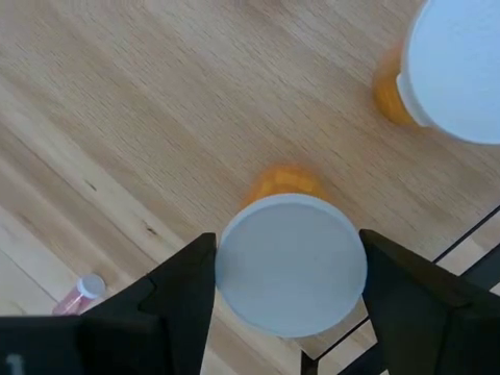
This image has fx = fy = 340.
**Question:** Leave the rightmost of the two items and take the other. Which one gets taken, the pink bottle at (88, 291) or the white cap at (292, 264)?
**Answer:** The pink bottle.

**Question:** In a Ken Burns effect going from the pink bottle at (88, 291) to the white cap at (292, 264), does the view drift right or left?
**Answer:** Right.

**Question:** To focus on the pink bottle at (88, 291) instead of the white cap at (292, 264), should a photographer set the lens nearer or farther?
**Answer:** Farther.

